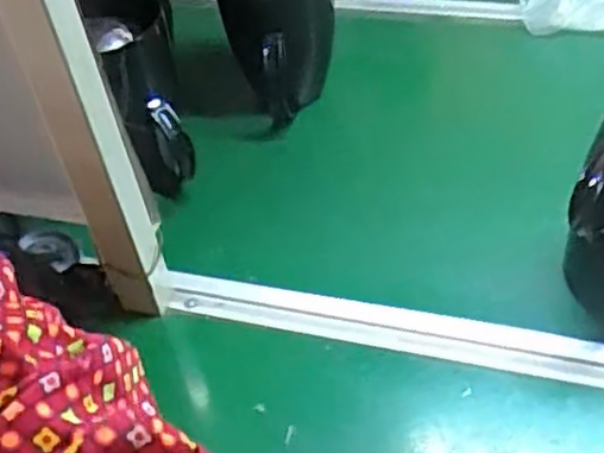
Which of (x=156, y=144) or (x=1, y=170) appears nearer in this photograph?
(x=1, y=170)

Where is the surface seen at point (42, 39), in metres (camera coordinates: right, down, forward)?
(-0.179, -0.129, 0.557)

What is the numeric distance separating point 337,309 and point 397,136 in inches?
16.22

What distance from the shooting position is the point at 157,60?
2.611ft

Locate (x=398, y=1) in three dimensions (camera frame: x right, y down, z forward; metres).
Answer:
(0.132, -0.306, 1.079)

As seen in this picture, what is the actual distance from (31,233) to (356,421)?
0.38 m

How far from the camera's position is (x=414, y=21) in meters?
1.05

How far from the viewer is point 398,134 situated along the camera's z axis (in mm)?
1044

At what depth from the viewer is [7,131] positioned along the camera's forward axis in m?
0.69

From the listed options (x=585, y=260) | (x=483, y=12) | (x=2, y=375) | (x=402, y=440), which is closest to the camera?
(x=2, y=375)

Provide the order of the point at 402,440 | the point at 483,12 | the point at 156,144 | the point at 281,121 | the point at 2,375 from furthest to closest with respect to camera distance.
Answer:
the point at 483,12, the point at 281,121, the point at 156,144, the point at 402,440, the point at 2,375

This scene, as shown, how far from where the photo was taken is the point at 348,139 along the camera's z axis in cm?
103.0

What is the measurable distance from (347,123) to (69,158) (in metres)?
0.47

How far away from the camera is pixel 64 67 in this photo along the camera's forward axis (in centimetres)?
56.5

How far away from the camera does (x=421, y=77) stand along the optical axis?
103.8cm

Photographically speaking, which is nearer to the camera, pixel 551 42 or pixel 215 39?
pixel 551 42

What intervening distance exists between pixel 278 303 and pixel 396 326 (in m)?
0.11

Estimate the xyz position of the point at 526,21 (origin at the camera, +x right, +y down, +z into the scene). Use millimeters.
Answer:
(283, -258, 996)

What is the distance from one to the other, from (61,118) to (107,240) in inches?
4.71

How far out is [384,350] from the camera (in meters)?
0.67

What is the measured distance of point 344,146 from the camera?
102.1 cm

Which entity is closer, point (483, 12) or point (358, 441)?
point (358, 441)

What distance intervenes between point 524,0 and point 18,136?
2.100 ft
